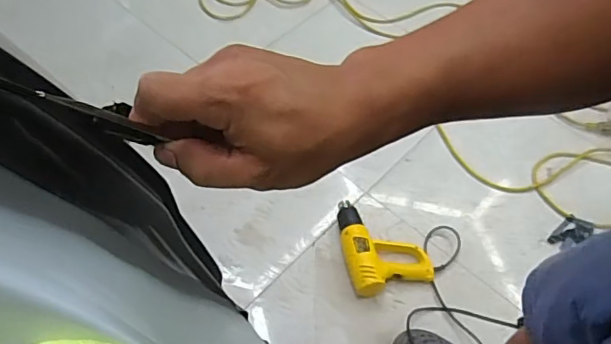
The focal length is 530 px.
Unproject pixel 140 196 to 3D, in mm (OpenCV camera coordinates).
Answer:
(-92, 14, 295)

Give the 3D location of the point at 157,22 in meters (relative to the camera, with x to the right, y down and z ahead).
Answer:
(-0.508, -0.513, 1.837)

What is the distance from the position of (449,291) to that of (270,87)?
45.12 inches

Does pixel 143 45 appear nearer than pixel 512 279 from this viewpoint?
No

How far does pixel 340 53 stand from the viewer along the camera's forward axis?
1769mm

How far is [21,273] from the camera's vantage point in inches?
8.37

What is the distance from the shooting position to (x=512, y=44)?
0.293 meters

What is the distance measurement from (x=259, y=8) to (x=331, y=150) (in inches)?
67.96

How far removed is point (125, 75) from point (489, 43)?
1519mm

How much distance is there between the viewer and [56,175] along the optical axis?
0.769 feet

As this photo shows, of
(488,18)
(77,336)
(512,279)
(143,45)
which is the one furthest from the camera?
(143,45)

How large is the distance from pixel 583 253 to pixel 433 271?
663mm

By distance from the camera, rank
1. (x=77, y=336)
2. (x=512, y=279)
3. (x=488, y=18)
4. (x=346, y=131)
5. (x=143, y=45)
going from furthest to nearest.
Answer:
(x=143, y=45) > (x=512, y=279) > (x=488, y=18) > (x=346, y=131) > (x=77, y=336)

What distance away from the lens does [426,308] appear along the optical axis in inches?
49.86

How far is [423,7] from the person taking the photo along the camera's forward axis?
192.4cm

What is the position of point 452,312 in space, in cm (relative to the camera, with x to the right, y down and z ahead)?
(35.7, 34.1, 125.9)

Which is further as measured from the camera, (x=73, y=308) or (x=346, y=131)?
(x=346, y=131)

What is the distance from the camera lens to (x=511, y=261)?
4.458ft

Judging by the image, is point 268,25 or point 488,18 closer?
point 488,18

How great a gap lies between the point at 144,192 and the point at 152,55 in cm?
164.0

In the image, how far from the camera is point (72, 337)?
0.737 ft

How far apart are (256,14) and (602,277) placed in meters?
1.561

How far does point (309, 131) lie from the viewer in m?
0.264
